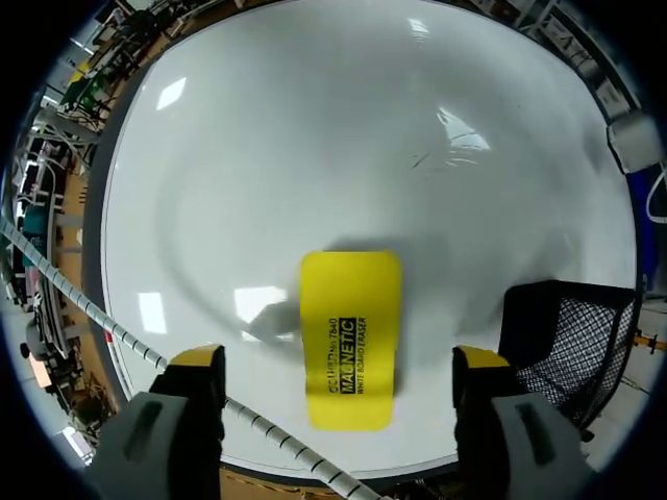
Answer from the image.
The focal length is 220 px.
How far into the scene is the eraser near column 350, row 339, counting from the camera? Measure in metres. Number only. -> 0.104
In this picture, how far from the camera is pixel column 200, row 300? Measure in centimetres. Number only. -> 13.5
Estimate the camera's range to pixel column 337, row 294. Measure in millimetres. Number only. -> 106
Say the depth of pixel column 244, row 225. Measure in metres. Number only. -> 0.134
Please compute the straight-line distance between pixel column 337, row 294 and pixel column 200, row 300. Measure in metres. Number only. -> 0.105
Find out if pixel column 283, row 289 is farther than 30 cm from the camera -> No
